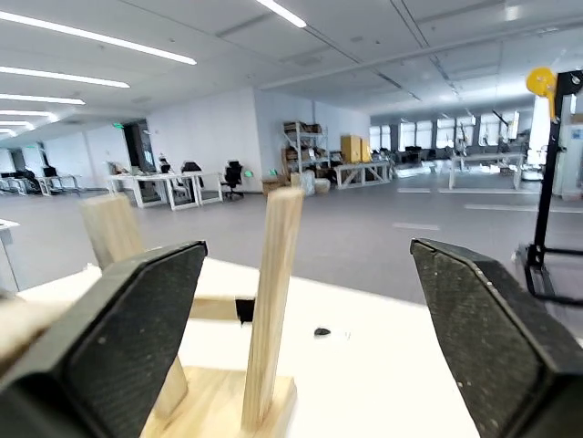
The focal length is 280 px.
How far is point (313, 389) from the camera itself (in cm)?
30.8

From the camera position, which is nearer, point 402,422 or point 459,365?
point 459,365

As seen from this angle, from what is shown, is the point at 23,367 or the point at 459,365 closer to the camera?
the point at 23,367

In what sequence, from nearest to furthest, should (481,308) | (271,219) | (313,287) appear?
(481,308), (271,219), (313,287)

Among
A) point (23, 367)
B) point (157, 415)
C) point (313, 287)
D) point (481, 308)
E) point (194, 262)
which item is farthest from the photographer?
point (313, 287)

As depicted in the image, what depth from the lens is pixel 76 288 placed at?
60.6 cm

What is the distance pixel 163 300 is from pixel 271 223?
0.103 m

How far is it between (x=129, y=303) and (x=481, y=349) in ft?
0.264

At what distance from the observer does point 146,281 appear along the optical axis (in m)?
0.067

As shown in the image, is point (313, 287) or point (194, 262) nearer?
point (194, 262)

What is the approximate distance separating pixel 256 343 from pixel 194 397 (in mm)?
134

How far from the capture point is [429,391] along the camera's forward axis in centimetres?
29.0

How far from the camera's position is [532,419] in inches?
1.97

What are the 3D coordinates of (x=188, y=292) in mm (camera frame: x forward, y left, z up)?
(87, 36, -19)

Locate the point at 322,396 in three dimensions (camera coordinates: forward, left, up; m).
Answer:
(0.298, -0.021, -0.176)

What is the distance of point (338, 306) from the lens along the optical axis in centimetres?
45.8

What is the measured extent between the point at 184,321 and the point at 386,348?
0.332 metres

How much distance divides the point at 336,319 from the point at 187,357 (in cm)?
21.7

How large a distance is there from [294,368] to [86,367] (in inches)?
12.75

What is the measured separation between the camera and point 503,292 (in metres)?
0.061

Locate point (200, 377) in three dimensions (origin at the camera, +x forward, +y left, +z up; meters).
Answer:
(0.307, 0.113, -0.160)

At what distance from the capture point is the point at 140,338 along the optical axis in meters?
0.065

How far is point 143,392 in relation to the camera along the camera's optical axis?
65 mm
